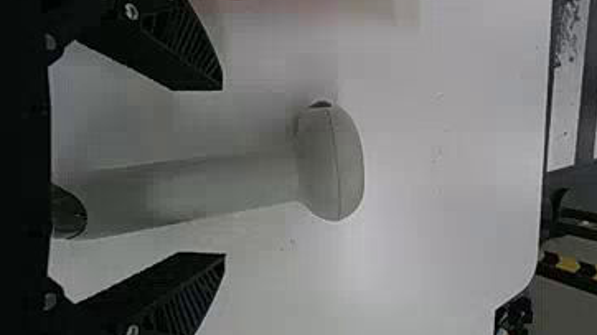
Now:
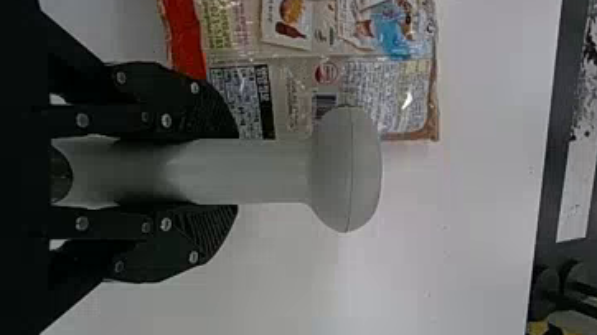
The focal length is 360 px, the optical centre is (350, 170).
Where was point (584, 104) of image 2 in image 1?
[567, 28]
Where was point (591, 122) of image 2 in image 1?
[574, 47]
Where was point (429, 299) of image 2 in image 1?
[440, 192]
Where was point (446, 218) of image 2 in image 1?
[450, 97]
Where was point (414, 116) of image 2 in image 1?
out of view
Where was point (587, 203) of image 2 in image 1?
[575, 131]
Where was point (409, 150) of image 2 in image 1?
[402, 7]
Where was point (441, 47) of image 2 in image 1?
out of view
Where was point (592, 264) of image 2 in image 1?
[582, 191]
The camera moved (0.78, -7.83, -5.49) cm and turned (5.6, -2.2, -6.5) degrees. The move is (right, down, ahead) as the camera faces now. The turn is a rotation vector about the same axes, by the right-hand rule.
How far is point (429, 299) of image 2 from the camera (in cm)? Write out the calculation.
Same point in image 1: (440, 192)
Lens distortion: small
Corrected for the turn = (440, 192) rotated by (-5.6, 2.2, 6.5) degrees = (451, 239)
Parallax in y = 239 - 299 = -60 px
Pixels from centre = 239 - 170 = 69 px
Depth = (focal length · move down - pixels from centre · move ahead) / parallax = (360 · (-7.83) - 69 · (-5.49)) / (-60) = (-2818.8 - (-378.81)) / (-60) = -2439.99 / (-60) = 40.7 cm
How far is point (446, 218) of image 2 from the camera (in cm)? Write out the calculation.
Same point in image 1: (450, 97)
Lens distortion: small
Corrected for the turn = (450, 97) rotated by (-5.6, 2.2, 6.5) degrees = (469, 145)
Parallax in y = 145 - 218 = -73 px
Pixels from centre = 145 - 170 = -25 px
Depth = (focal length · move down - pixels from centre · move ahead) / parallax = (360 · (-7.83) - (-25) · (-5.49)) / (-73) = (-2818.8 - 137.25) / (-73) = -2956.05 / (-73) = 40.5 cm
